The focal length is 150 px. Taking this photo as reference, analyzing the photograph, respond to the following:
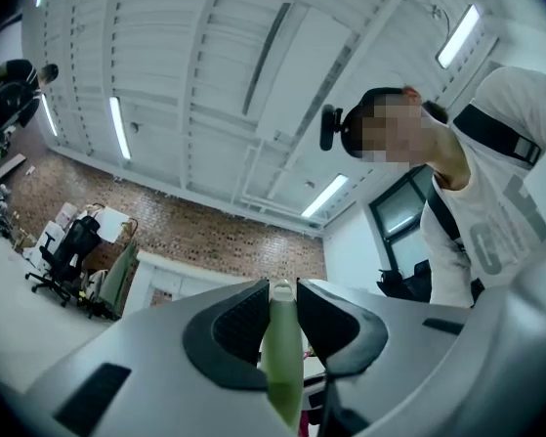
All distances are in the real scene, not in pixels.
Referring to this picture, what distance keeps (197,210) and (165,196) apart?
76.3cm

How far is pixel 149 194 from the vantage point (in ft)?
8.134

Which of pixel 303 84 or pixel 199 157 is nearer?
pixel 303 84

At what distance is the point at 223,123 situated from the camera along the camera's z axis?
192.1 centimetres

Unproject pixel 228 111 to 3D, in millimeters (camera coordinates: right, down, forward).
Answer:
(-664, -1519, 1770)

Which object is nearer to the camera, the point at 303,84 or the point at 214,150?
the point at 303,84

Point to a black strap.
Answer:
(493, 132)

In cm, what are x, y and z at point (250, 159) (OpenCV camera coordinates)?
(-39.3, -100.6, 240.0)

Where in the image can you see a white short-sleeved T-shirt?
(508,219)

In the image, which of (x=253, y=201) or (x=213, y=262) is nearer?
(x=213, y=262)

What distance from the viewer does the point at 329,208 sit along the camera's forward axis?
3356 millimetres

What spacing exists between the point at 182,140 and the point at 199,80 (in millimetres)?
945

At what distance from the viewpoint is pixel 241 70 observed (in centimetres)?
130.8

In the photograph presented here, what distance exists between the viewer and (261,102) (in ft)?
4.681

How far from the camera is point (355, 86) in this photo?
1.320 m

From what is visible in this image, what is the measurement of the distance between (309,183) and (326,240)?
1727mm

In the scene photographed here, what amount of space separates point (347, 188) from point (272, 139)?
1905 mm

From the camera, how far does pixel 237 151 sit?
2.309 meters

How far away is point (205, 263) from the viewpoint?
7.632 ft
